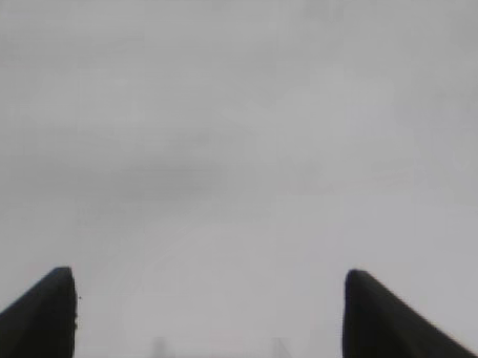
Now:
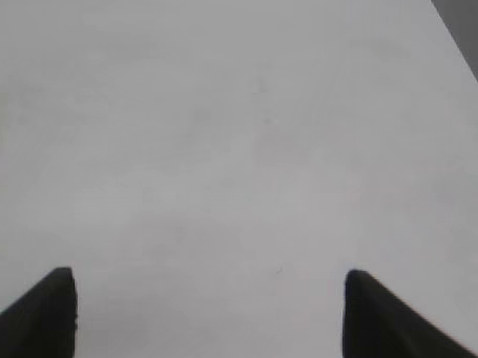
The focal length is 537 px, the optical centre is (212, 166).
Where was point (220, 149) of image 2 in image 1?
[254, 19]
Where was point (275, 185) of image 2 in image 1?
[315, 69]
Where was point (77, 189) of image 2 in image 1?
[87, 60]
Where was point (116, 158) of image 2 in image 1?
[132, 23]
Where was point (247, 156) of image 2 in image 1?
[285, 31]
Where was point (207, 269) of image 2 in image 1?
[230, 166]
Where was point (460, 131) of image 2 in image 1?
out of view
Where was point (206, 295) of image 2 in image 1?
[228, 195]
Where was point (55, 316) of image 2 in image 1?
on the gripper
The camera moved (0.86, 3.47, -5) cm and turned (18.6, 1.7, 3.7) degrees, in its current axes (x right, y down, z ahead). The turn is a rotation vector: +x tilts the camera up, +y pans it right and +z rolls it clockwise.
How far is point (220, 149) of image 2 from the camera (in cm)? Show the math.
Same point in image 1: (254, 19)
Lens distortion: small
Without the rotation = (254, 19) rotated by (-18.6, -1.7, -3.7) degrees = (233, 195)
Shift in y = 195 − 149 = 46 px
Pixels from centre = 195 − 166 = 29 px
Depth = (focal length × move down − pixels from centre × move ahead) ÷ shift = (537 × 3.47 − 29 × (-5)) ÷ 46 = (1863.39 − (-145)) ÷ 46 = 2008.39 ÷ 46 = 43.7 cm
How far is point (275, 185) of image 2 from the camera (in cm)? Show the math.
Same point in image 1: (315, 69)
Lens distortion: small
Without the rotation = (315, 69) rotated by (-18.6, -1.7, -3.7) degrees = (297, 239)
Shift in y = 239 − 185 = 54 px
Pixels from centre = 239 − 166 = 73 px
Depth = (focal length × move down − pixels from centre × move ahead) ÷ shift = (537 × 3.47 − 73 × (-5)) ÷ 54 = (1863.39 − (-365)) ÷ 54 = 2228.39 ÷ 54 = 41.3 cm
